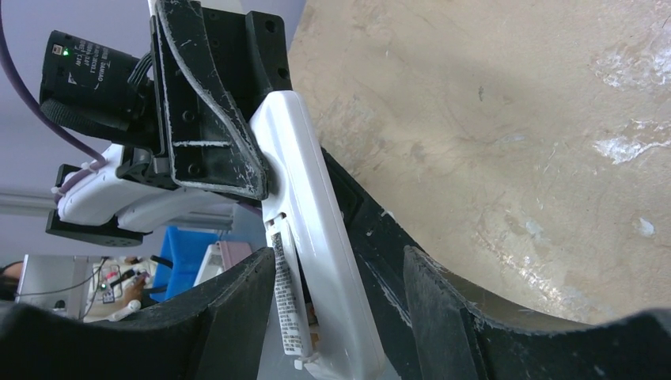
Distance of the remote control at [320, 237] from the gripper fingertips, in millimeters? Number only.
13
